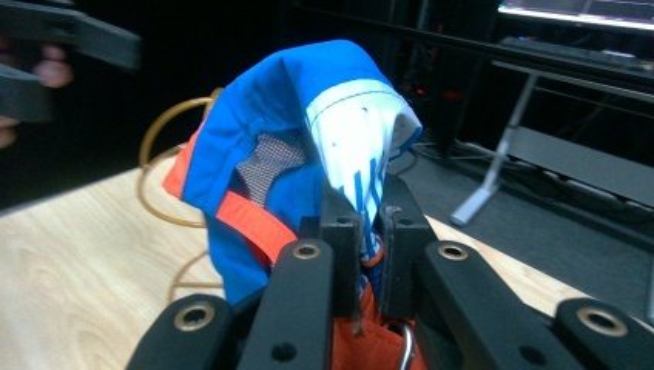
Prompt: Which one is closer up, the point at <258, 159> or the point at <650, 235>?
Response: the point at <258, 159>

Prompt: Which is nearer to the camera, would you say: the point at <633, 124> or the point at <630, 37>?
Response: the point at <630, 37>

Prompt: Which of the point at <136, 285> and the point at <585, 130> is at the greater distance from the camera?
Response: the point at <585, 130>

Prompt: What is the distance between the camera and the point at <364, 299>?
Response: 0.09m

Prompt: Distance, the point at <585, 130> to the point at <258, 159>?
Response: 1.94m

